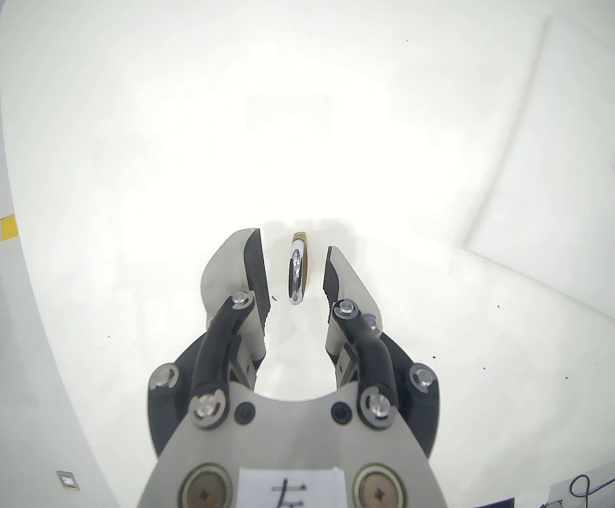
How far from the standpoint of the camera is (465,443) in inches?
7.77

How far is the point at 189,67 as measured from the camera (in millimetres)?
177

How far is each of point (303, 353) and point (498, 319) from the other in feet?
0.541

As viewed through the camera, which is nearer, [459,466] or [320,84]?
[320,84]

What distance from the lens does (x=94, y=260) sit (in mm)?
199

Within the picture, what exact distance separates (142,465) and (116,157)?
312mm

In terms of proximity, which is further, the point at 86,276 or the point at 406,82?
the point at 86,276

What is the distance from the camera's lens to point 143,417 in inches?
8.56

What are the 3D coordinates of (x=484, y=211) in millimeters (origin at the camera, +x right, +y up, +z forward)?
(143, 34, 172)

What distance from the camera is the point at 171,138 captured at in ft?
0.595

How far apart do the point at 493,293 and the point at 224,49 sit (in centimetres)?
29.1

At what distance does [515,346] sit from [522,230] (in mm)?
98

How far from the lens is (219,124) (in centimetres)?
17.8

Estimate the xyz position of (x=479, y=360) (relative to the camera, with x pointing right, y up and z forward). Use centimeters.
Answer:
(15.4, -8.9, 18.7)

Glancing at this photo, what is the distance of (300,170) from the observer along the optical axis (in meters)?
0.178

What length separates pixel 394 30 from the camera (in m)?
0.163

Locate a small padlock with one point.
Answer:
(297, 274)

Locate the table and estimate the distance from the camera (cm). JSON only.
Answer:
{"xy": [128, 224], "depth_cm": 19.3}
